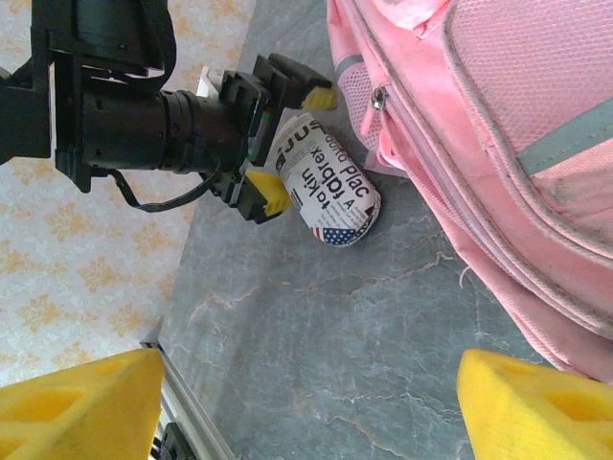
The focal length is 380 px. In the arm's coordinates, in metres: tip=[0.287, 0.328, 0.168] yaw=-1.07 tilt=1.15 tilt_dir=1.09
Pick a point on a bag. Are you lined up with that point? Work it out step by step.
Bag: pixel (488, 105)
Going straight down, the gripper lands at: (551, 376)
Offset right in the image ≈ 0.036 m (as if seen from straight overhead; perspective puts the point's pixel left of the landing spot)
Offset up in the image ≈ 0.089 m
Image right, in the arm's axes = (cos(yaw), sin(yaw)) = (cos(-1.07), sin(-1.07)) = (0.480, -0.877)
Image up, in the arm's axes = (-sin(yaw), cos(yaw)) = (0.877, 0.480)
Move = offset right × image right + offset up × image up = 0.036 × (0.480, -0.877) + 0.089 × (0.877, 0.480) = (0.095, 0.011) m
Goal = tip + move = (0.287, 0.328) + (0.095, 0.011) = (0.382, 0.339) m
Distance to move = √(0.095² + 0.011²) = 0.096 m
Lined up (within 0.02 m)? 0.096 ≥ 0.02, so no
